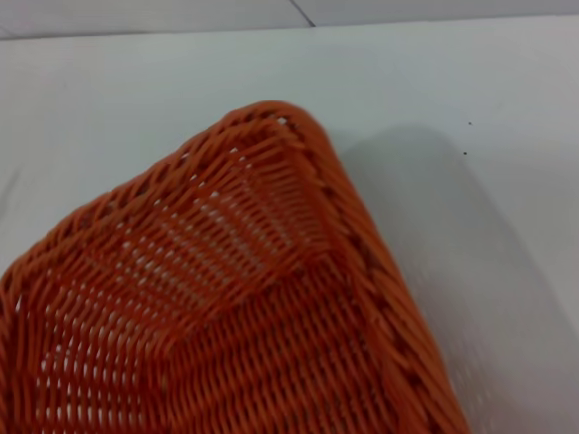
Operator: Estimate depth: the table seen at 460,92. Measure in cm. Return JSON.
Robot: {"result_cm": 31.9}
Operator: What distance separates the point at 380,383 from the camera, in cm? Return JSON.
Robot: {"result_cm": 28.0}
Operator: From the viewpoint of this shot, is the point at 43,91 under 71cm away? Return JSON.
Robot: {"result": true}
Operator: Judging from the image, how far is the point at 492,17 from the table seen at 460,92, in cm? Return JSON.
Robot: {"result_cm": 4.3}
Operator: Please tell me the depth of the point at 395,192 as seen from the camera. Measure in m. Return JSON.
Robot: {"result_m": 0.321}
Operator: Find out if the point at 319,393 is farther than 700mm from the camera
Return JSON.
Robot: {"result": false}
